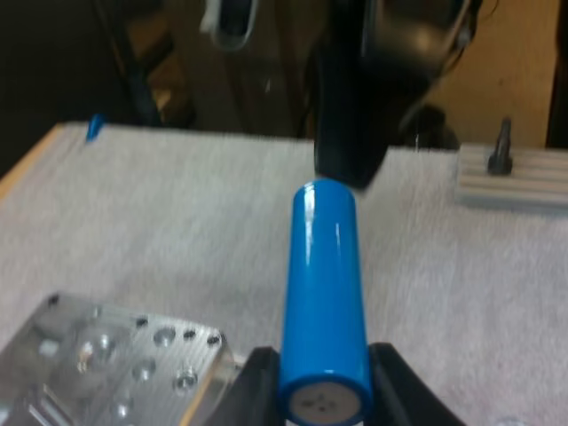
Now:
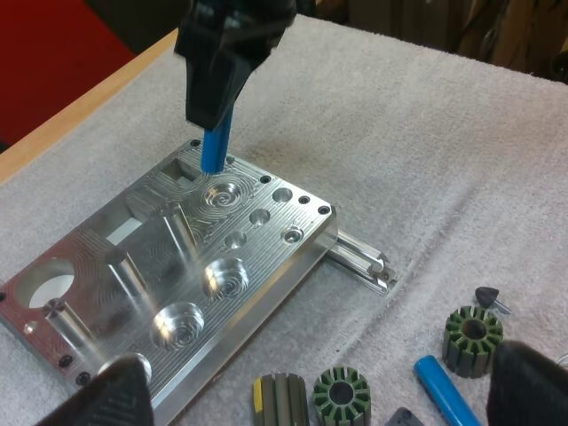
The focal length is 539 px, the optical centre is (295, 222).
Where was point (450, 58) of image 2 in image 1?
[300, 144]
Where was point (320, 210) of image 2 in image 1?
[210, 342]
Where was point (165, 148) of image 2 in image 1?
[22, 308]
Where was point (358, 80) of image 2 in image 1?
[218, 185]
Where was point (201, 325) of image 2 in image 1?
out of view
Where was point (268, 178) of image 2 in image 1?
[145, 319]
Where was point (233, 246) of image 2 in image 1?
[121, 414]
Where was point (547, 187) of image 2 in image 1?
[420, 254]
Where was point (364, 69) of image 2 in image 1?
[221, 173]
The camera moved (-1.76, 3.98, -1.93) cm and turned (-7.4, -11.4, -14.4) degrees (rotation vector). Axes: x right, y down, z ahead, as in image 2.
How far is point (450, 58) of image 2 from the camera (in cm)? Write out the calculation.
Same point in image 1: (300, 144)
Lens distortion: small
Without the rotation = (300, 144) rotated by (7.4, 11.4, 14.4) degrees = (439, 87)
Shift in y = 87 − 58 = 29 px
Pixels from centre = 87 − 222 = -135 px
Depth = (focal length × move down − pixels from centre × move ahead) / shift = (539 × 3.98 − (-135) × (-1.93)) / 29 = (2145.22 − 260.55) / 29 = 1884.67 / 29 = 65.0 cm
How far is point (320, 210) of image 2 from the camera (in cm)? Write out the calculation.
Same point in image 1: (210, 342)
Lens distortion: small
Without the rotation = (210, 342) rotated by (7.4, 11.4, 14.4) degrees = (300, 259)
Shift in y = 259 − 210 = 49 px
Pixels from centre = 259 − 222 = 37 px
Depth = (focal length × move down − pixels from centre × move ahead) / shift = (539 × 3.98 − 37 × (-1.93)) / 49 = (2145.22 − (-71.41)) / 49 = 2216.63 / 49 = 45.2 cm
